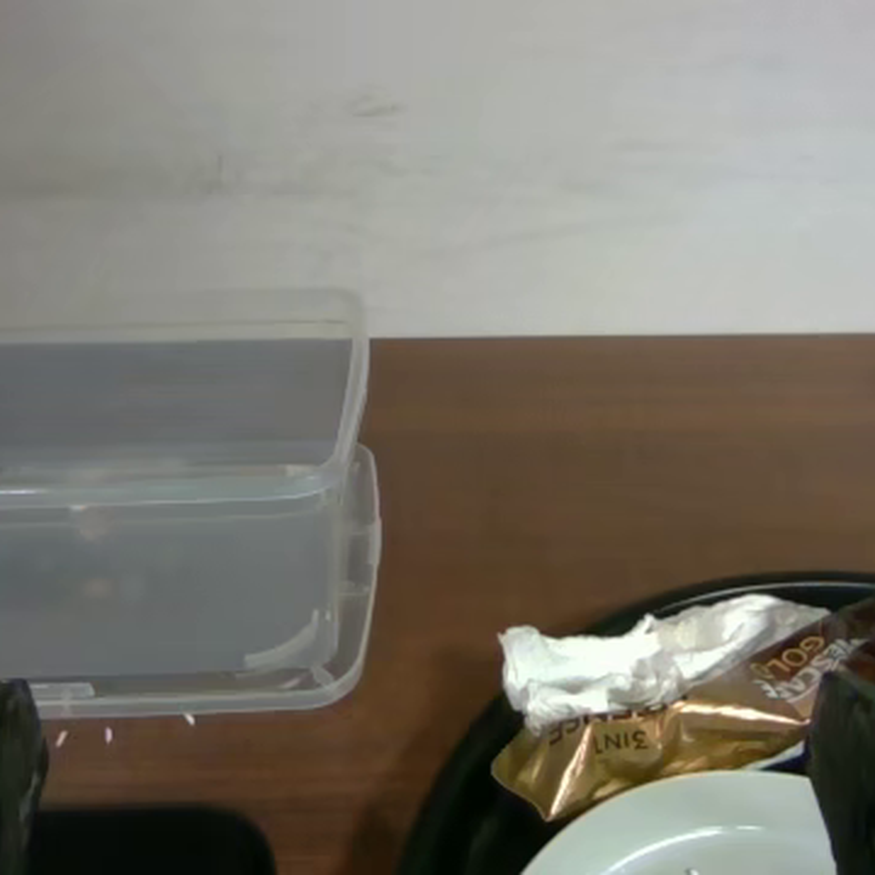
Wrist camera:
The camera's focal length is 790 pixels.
Input: The plate near (713, 822), left or right of the fingertips, and how much?
Options: 9 cm to the left | 9 cm to the right
Output: 9 cm to the right
Input: Gripper-to-shallow black tray near (482, 834) alignment offset, please.
Options: 2 cm to the right and 15 cm down | 2 cm to the right and 15 cm up
Output: 2 cm to the right and 15 cm down
Input: Work out how far the gripper fingertips are from the white napkin near (572, 676).
Options: 10 cm | 6 cm | 36 cm | 19 cm
Output: 19 cm
Input: Would the hand remain short of the shallow black tray near (482, 834) following a 24 cm forward move along its axis?
Options: No | Yes
Output: No
Input: How far should I advance the hand so its fingertips are level with the plate near (713, 822)?
Options: 10 cm | 6 cm
Output: 10 cm
Input: How far up or down in the gripper frame must the TCP shift to be aligned with the plate near (713, 822)?
Options: 15 cm up | 15 cm down
Output: 15 cm down
